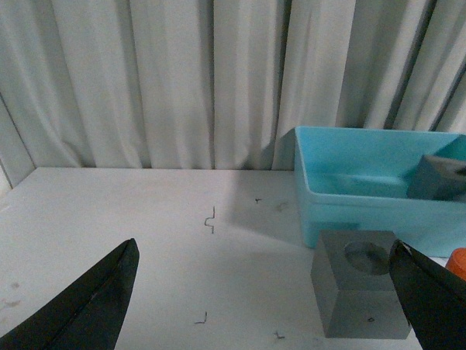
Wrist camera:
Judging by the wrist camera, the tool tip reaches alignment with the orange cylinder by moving down.
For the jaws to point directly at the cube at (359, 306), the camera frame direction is down.
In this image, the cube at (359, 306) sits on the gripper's right.
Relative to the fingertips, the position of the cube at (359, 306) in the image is lower.
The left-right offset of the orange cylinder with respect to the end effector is 0.244 m right.
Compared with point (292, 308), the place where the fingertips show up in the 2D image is higher.
